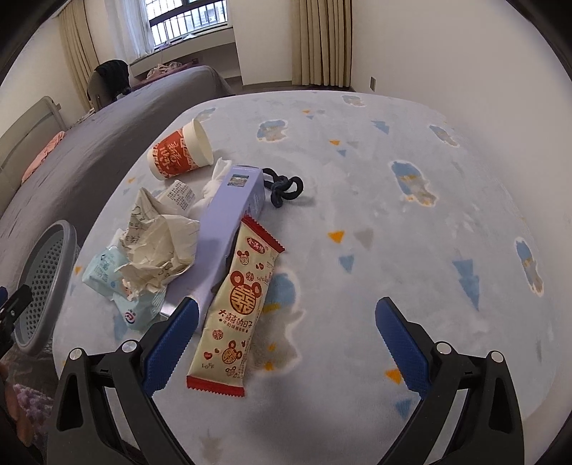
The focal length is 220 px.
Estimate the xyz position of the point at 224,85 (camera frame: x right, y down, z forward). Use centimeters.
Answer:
(-39.1, -99.4, 107.1)

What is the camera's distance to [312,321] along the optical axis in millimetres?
162

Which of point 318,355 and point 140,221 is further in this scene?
point 318,355

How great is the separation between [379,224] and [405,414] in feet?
0.580

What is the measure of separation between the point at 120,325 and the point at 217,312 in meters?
0.128

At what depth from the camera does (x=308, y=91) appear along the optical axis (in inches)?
17.91

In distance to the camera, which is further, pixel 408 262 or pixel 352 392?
pixel 408 262

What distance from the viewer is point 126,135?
1.740 feet

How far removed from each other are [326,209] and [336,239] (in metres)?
0.038

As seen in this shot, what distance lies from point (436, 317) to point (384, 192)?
0.487 ft

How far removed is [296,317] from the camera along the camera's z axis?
0.164 metres

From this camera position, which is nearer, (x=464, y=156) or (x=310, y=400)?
(x=310, y=400)

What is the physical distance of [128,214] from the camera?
249 millimetres

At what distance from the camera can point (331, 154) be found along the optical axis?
28.0cm

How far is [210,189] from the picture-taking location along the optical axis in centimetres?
22.1

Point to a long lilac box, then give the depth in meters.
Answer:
(223,233), 0.158 meters

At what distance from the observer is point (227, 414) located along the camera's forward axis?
12.2cm

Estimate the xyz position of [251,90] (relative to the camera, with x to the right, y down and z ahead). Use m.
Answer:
(-0.354, -1.505, 1.751)

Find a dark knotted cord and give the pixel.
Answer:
(284, 190)
